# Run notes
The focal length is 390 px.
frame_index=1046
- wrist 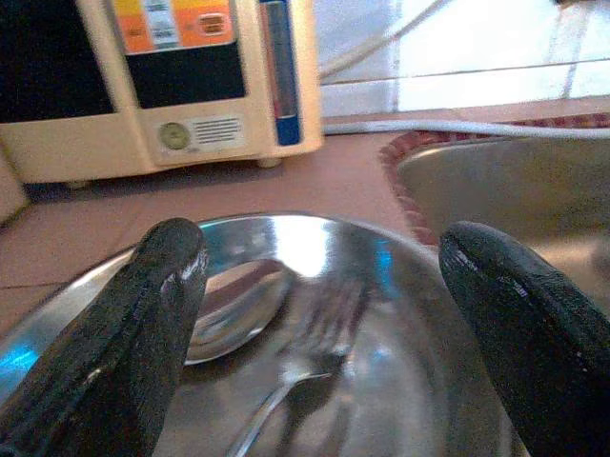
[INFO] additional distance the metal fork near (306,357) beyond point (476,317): 6.6 centimetres
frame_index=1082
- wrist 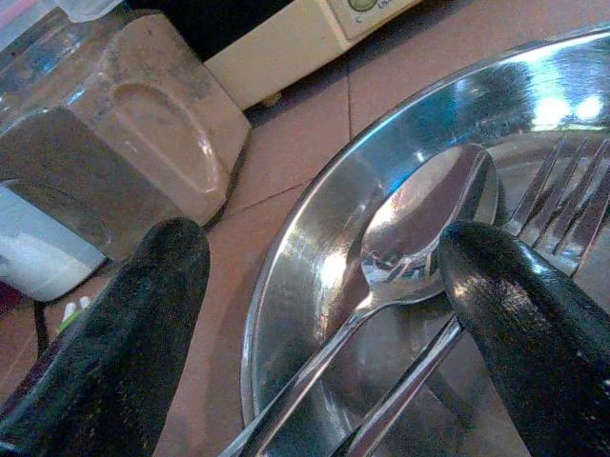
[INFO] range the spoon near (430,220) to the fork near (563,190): 4.1 centimetres
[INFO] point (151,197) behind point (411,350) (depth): 9.0 centimetres
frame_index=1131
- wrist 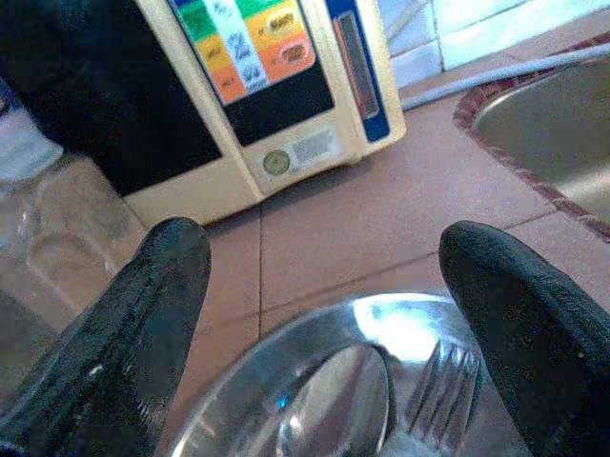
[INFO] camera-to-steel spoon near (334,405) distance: 16.0 centimetres
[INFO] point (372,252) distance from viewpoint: 23.4 centimetres
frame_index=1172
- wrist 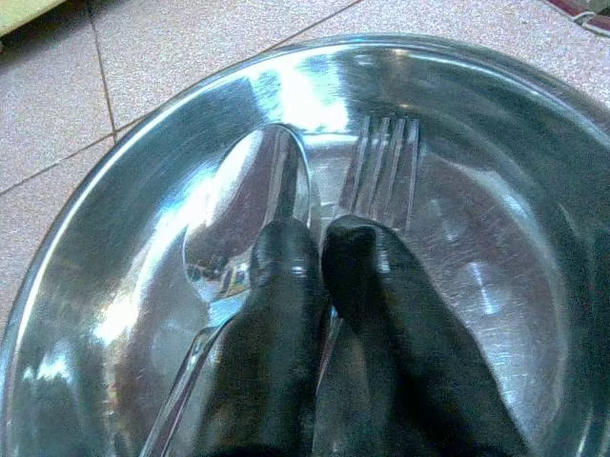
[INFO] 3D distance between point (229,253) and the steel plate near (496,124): 9.2 centimetres
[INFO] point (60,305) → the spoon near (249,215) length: 6.6 centimetres
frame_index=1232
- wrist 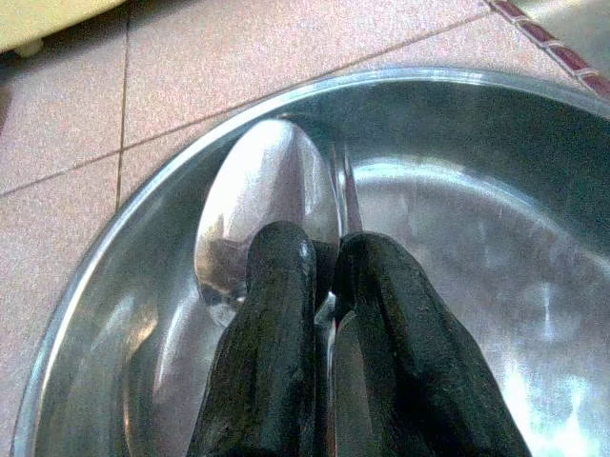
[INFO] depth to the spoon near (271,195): 11.9 centimetres
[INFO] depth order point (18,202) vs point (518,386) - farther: point (18,202)
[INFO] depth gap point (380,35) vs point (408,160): 3.2 centimetres
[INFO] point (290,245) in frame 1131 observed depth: 26.7 centimetres
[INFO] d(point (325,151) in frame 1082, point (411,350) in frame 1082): 13.4 centimetres
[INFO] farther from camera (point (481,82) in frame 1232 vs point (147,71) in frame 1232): point (147,71) in frame 1232
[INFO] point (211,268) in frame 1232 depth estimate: 11.4 centimetres
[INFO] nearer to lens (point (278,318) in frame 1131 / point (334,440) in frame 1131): point (334,440) in frame 1131
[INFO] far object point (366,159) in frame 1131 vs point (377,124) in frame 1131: point (366,159) in frame 1131
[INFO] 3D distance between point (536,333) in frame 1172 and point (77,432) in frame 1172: 12.7 centimetres
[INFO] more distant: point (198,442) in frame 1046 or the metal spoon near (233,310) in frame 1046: the metal spoon near (233,310) in frame 1046
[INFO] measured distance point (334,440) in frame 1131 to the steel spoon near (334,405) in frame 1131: 1.4 centimetres
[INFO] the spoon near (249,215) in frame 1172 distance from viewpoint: 12.6 centimetres
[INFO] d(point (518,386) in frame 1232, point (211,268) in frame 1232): 9.0 centimetres
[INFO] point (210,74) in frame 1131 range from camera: 23.8 centimetres
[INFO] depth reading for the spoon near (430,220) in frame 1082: 13.3 centimetres
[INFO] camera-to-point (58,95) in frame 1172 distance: 20.8 centimetres
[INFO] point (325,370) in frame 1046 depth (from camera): 14.6 centimetres
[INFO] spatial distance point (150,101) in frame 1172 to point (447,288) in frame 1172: 16.1 centimetres
